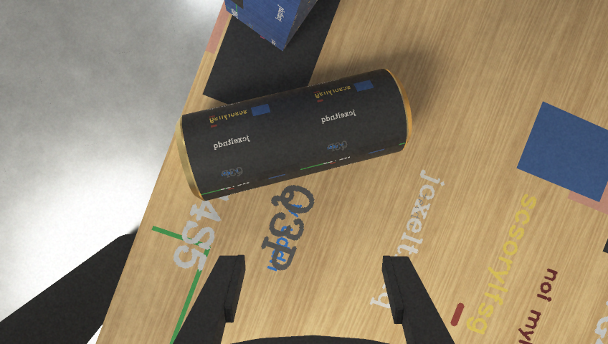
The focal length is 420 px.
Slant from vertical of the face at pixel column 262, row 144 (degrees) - 87°
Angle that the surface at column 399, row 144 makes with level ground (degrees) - 53°
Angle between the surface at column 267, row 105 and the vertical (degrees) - 43°
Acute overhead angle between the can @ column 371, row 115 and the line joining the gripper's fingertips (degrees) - 14°
